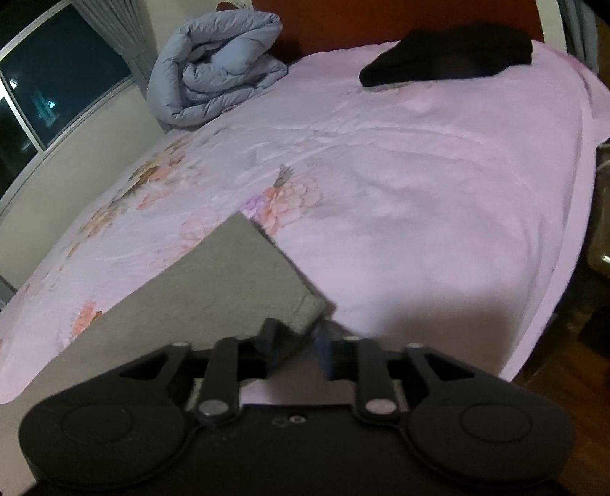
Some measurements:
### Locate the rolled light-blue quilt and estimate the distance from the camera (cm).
(x=213, y=65), 68.7 centimetres

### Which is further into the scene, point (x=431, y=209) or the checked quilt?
not in frame

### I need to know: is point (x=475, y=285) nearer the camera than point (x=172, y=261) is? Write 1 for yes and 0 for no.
1

